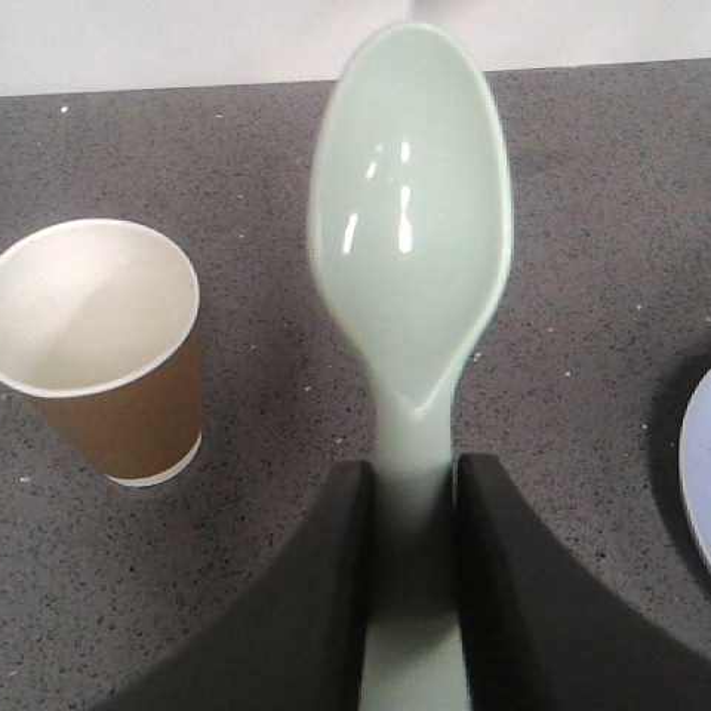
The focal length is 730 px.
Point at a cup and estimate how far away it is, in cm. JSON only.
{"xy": [94, 348], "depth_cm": 35.0}
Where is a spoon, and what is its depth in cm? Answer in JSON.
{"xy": [411, 252], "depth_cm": 12.1}
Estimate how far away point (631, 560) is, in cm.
39.5
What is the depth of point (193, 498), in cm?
39.0
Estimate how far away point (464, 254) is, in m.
0.121
